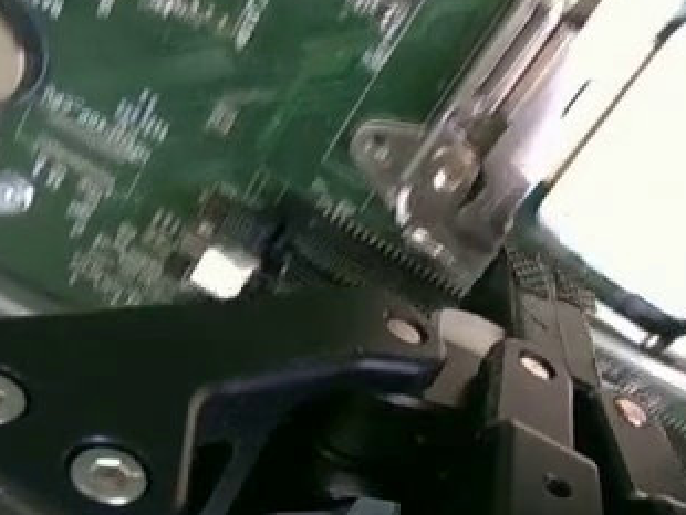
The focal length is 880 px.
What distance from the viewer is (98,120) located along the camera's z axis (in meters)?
0.166

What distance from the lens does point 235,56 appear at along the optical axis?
0.516 ft

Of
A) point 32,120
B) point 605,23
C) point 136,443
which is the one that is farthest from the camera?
point 32,120

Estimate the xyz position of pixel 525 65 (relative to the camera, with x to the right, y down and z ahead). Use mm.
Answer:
(30, -31, 145)

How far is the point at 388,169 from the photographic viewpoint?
6.34 inches

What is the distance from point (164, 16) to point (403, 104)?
0.042 metres

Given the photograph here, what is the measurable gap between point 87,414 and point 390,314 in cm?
4.6

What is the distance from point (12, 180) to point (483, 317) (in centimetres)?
9.1

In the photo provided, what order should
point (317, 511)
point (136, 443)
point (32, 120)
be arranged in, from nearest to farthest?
point (136, 443) → point (317, 511) → point (32, 120)

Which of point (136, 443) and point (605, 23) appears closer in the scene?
point (136, 443)

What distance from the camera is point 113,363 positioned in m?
0.084

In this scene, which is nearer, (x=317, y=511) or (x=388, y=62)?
(x=317, y=511)

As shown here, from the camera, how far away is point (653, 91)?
141mm

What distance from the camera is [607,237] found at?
15.3 centimetres

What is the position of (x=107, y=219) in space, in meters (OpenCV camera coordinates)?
(-0.044, -0.007, 0.175)

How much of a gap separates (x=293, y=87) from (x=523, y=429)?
0.275 feet

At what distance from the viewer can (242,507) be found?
10.1 cm

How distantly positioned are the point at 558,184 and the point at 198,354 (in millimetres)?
83

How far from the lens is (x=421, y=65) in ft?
0.503

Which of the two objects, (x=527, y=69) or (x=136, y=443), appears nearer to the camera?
(x=136, y=443)

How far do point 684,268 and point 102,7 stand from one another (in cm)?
11.0

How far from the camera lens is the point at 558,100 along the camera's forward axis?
0.145 metres

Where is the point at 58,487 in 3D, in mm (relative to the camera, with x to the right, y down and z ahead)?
(-21, 18, 68)
